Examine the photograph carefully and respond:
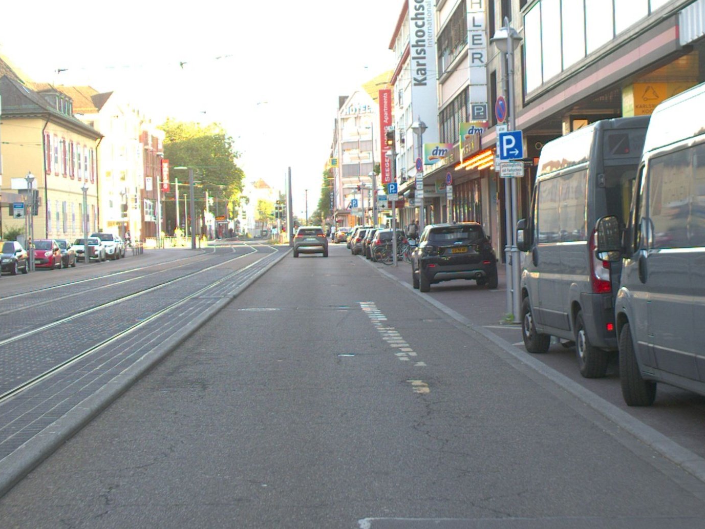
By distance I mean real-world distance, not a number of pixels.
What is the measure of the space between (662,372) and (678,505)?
4035 millimetres

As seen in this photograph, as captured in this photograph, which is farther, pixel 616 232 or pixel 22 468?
pixel 616 232

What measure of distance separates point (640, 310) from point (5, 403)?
5.33 m

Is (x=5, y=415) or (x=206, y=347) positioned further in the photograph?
(x=206, y=347)

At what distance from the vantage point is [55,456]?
11172mm

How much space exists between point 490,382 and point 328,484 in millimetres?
6659

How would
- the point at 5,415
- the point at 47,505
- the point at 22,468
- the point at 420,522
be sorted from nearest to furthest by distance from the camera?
the point at 420,522
the point at 47,505
the point at 22,468
the point at 5,415

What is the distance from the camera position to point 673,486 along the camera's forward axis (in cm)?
1032

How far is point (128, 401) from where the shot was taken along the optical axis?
49.9 feet

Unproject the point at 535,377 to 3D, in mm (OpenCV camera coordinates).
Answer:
(1829, 1120, 17524)

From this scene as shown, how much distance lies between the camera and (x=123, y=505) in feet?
31.9

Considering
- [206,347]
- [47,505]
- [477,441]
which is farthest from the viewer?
[206,347]

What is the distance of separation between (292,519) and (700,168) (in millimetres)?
4329

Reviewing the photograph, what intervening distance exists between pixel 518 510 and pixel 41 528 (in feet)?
8.24

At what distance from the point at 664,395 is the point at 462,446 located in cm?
269

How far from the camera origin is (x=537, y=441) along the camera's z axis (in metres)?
12.5

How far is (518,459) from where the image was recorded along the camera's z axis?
37.8ft

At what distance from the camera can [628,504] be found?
9.59 m

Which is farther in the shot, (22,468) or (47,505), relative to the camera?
(22,468)

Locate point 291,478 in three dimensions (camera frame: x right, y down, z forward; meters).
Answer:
(-0.37, 1.28, 10.63)

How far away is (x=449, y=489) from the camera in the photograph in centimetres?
1018

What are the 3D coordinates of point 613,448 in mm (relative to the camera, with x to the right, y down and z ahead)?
(1791, 1255, 12076)

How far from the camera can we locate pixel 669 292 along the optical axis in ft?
42.7
